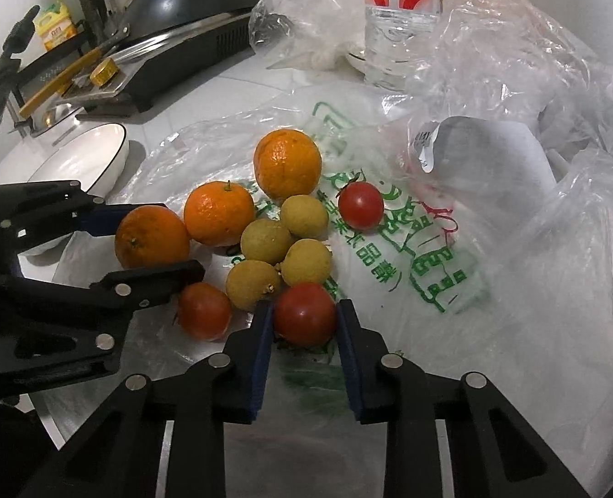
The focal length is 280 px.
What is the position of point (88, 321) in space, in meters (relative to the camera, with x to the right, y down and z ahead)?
(-0.088, 0.031, 0.085)

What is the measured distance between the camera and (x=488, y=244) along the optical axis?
121 mm

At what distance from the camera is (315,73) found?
0.315 metres

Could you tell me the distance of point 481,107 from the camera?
11.6 cm

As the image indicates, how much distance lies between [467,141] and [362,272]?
0.085 meters

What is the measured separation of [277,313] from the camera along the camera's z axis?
4.54 inches

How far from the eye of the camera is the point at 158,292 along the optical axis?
11.6 cm

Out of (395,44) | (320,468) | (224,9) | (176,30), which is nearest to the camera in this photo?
(320,468)

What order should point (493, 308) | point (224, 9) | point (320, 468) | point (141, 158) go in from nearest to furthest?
1. point (320, 468)
2. point (493, 308)
3. point (141, 158)
4. point (224, 9)

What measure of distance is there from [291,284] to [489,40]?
0.177 metres

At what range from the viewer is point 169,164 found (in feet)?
0.526

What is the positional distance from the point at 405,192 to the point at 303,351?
0.111 m

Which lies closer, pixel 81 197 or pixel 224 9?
pixel 81 197

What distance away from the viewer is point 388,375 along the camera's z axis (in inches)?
2.88

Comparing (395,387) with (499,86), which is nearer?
(395,387)

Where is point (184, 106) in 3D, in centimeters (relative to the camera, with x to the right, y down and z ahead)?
(-15.3, -17.7, 29.6)

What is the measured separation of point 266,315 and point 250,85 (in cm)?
31.5

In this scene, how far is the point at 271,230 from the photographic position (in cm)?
14.2

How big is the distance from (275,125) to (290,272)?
0.360 ft

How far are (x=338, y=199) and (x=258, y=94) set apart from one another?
0.696 ft

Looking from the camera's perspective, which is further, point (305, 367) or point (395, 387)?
point (305, 367)

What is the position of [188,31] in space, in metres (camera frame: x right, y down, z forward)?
(-0.173, -0.314, 0.291)

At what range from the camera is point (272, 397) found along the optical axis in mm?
113
